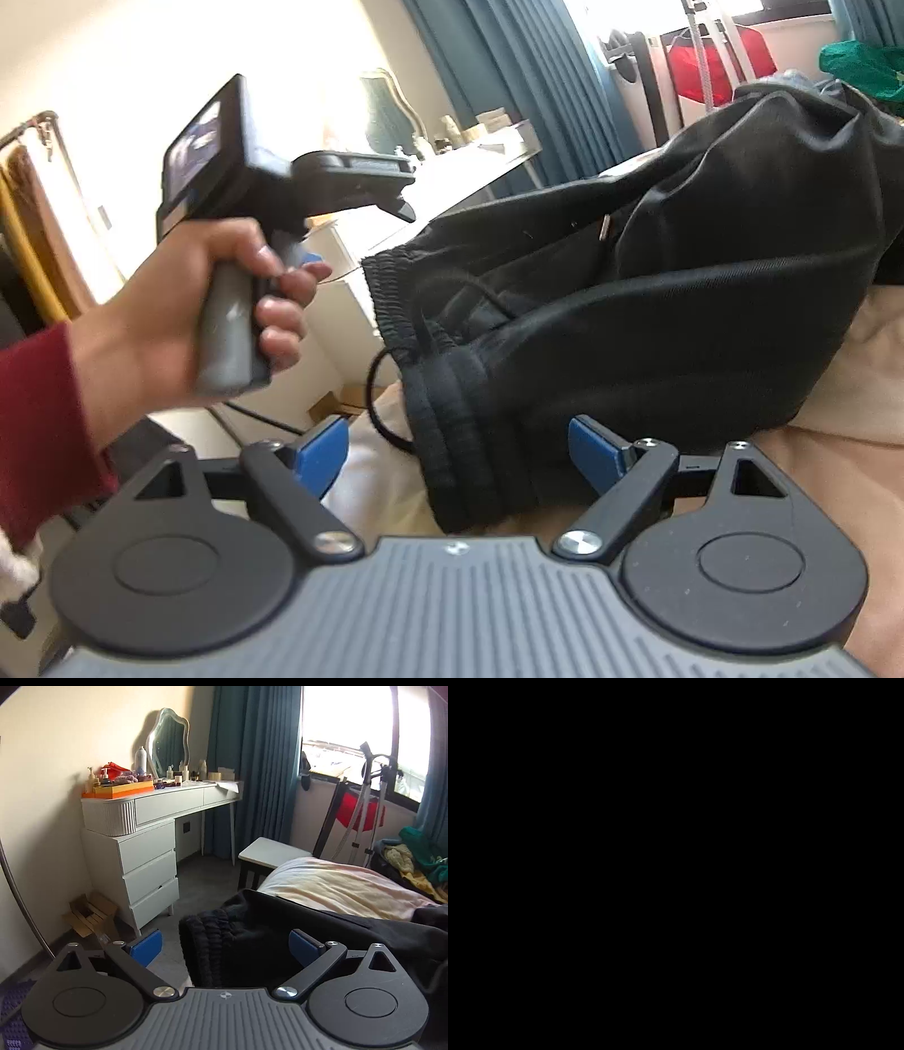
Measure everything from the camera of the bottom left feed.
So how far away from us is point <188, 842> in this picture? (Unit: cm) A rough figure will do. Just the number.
189

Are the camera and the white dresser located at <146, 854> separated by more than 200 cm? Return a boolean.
False

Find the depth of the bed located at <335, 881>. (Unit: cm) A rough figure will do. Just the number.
45

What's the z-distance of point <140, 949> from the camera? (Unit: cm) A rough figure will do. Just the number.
11

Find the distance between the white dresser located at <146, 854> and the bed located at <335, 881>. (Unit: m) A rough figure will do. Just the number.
0.83

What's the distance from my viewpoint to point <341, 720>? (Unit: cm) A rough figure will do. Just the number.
121

